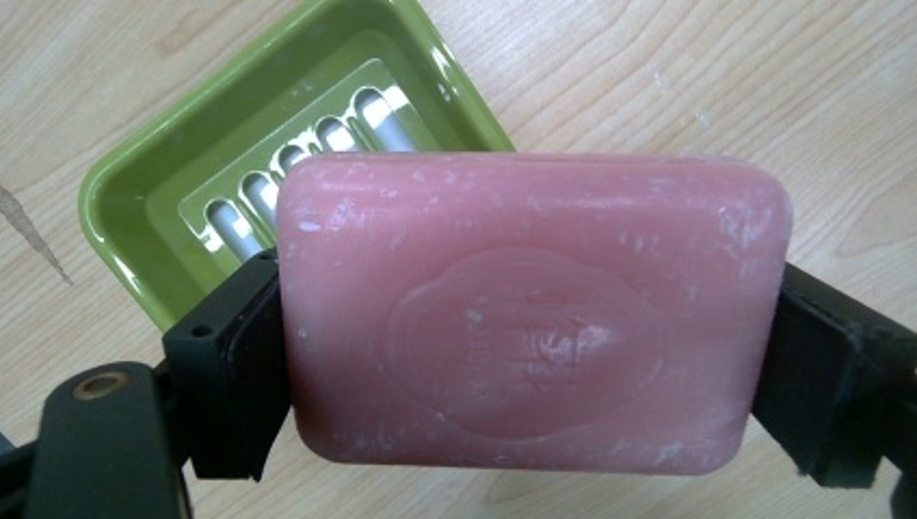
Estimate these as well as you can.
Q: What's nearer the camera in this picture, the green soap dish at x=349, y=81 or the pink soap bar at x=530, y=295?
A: pink soap bar
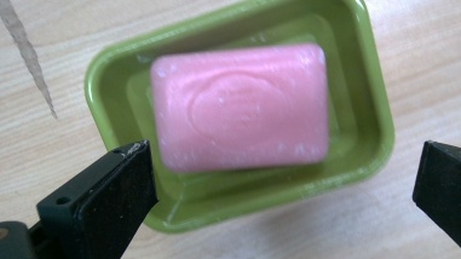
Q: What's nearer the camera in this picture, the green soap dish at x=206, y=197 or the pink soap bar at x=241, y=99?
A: pink soap bar
